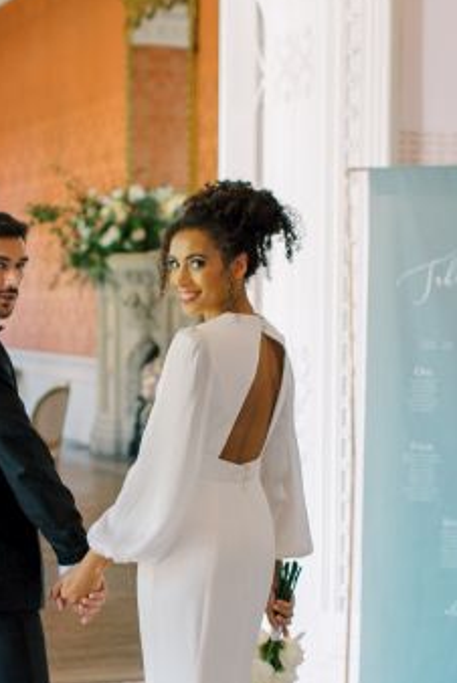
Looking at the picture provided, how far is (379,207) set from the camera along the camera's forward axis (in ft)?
20.7

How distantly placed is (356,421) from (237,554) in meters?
3.29

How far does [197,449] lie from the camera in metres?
3.57

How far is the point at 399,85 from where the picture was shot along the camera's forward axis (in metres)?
6.92

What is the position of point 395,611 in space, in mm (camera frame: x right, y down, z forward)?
(634, 1026, 6275)

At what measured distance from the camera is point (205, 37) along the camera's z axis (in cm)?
1348

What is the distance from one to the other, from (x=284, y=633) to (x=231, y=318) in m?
0.87

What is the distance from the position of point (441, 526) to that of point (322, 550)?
2.82 feet

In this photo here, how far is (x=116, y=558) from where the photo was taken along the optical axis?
3.60m

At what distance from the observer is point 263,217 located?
3773 mm

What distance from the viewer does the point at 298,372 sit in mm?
7057

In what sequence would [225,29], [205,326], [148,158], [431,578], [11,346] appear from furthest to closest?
[11,346], [148,158], [225,29], [431,578], [205,326]

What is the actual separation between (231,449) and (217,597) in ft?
1.08

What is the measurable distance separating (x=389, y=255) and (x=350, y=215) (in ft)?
2.05

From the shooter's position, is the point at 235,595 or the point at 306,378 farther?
the point at 306,378

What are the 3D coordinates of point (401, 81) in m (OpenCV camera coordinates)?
(0.73, -1.09, 6.93)

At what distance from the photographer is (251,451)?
3754mm

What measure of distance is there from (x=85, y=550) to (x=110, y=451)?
11835 millimetres

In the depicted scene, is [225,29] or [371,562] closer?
[371,562]

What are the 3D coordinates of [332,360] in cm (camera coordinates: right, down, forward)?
(44, 8, 694)

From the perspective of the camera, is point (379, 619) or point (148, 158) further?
point (148, 158)

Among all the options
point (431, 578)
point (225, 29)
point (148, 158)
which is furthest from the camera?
point (148, 158)

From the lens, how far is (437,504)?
6233 millimetres
